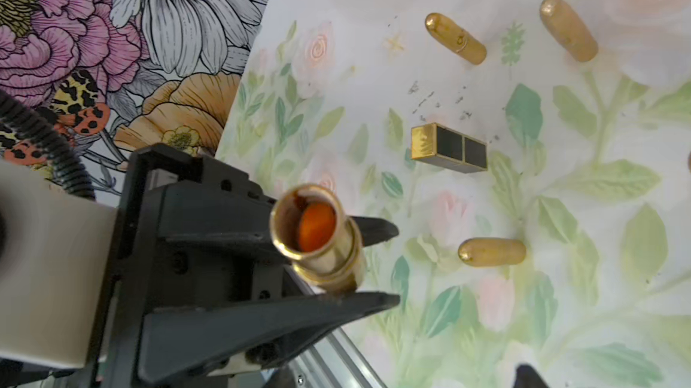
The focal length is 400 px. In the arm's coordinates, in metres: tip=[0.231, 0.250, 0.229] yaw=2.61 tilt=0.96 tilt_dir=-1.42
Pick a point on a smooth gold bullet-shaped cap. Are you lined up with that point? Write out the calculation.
Smooth gold bullet-shaped cap: at (442, 28)
Spot straight below the gripper: (636, 303)
Error right in the picture ≈ -0.100 m
Error up in the picture ≈ 0.188 m
Picture right, in the arm's axes = (cos(yaw), sin(yaw)) = (cos(2.61), sin(2.61)) = (-0.862, 0.507)
Picture up, in the arm's axes = (-sin(yaw), cos(yaw)) = (-0.507, -0.862)
Move = error right × picture right + error up × picture up = -0.100 × (-0.862, 0.507) + 0.188 × (-0.507, -0.862) = (-0.009, -0.213) m
New position = tip + move = (0.231, 0.250) + (-0.009, -0.213) = (0.222, 0.037) m
Length of the move = √((-0.009)² + (-0.213)²) = 0.213 m
Lined up (within 0.02 m)? 0.213 ≥ 0.02, so no
